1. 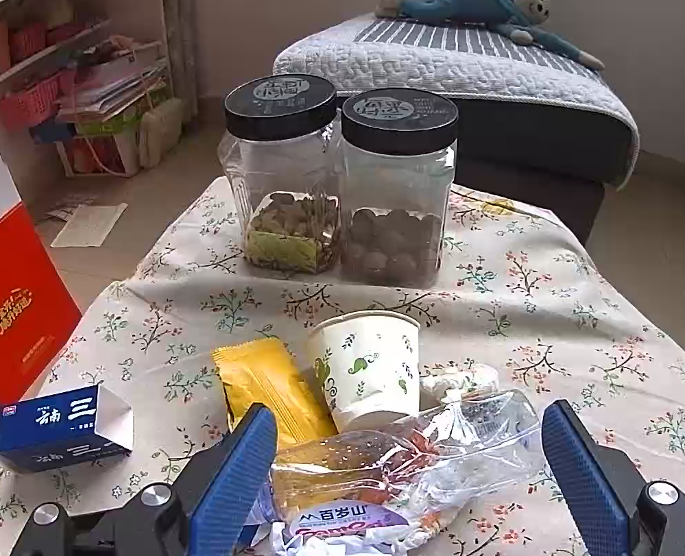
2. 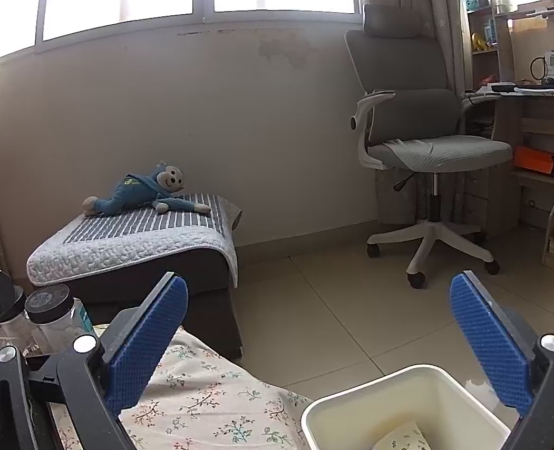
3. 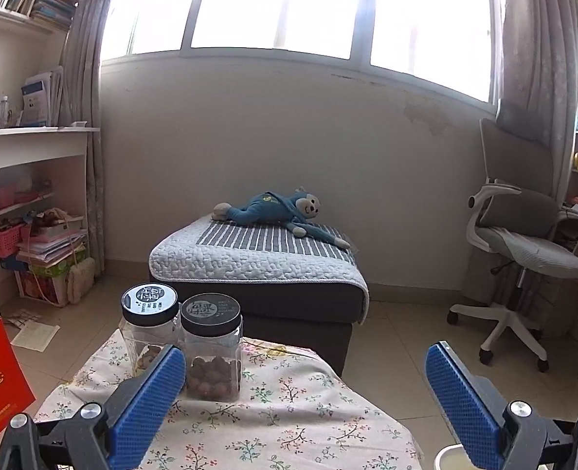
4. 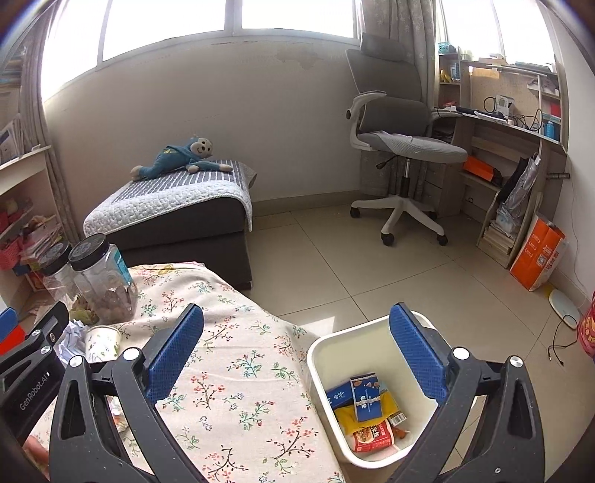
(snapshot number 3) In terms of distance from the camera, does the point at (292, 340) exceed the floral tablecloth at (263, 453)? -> yes
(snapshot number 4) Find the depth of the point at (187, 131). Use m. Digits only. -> 0.976
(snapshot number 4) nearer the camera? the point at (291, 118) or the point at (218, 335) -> point at (218, 335)
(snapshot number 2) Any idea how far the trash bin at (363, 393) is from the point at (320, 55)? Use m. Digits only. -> 1.313
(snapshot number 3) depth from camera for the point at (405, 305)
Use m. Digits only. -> 1.391
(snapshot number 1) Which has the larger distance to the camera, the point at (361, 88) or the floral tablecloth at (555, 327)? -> point at (361, 88)
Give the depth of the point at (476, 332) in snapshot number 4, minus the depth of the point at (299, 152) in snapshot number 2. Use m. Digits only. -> -0.821
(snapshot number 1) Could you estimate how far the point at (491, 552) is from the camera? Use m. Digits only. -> 0.214
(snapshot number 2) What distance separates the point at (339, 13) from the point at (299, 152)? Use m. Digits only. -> 0.681
